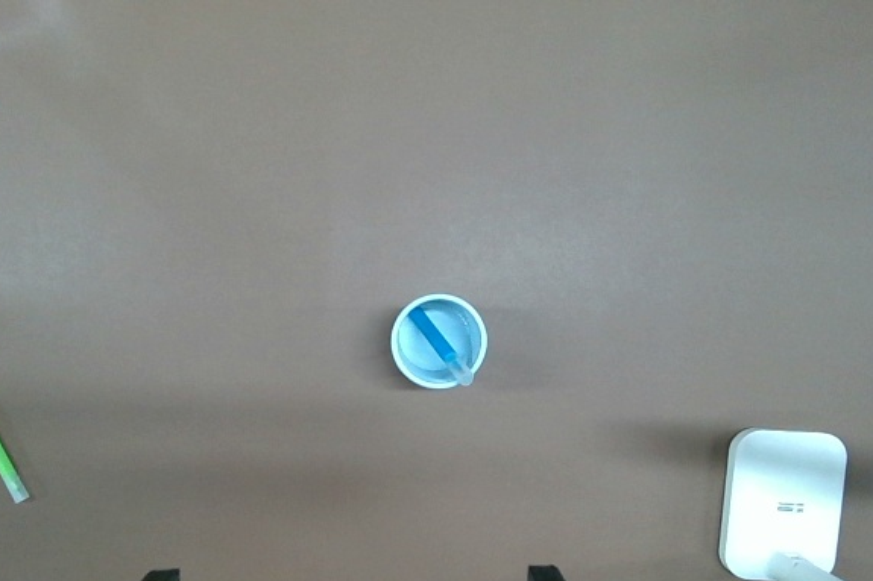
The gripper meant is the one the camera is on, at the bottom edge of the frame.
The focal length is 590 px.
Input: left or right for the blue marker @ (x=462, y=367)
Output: right
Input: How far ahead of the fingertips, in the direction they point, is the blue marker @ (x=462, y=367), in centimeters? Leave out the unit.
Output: 41.3
